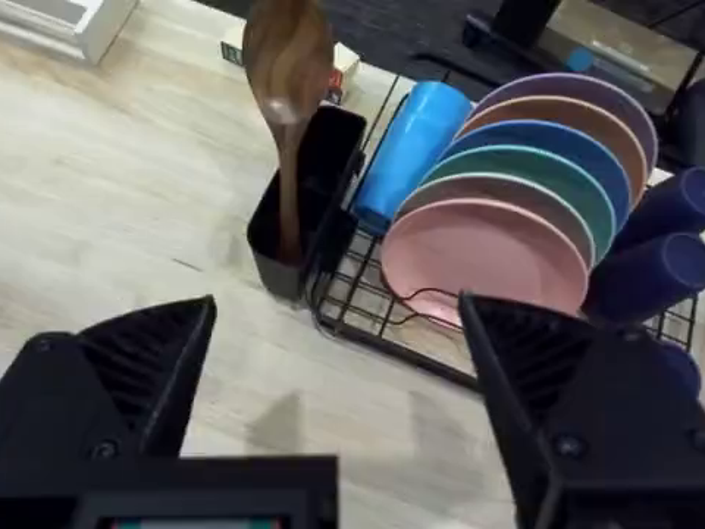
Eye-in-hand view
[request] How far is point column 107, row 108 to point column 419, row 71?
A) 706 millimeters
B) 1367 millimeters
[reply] B
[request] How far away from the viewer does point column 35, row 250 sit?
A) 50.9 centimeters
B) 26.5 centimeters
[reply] A
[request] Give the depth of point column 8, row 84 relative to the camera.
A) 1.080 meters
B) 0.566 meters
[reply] B
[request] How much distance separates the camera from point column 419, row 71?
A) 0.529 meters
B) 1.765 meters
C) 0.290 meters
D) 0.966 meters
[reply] B
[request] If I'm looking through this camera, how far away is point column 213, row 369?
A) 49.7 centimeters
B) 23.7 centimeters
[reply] A
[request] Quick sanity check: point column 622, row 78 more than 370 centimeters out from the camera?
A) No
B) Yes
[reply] A
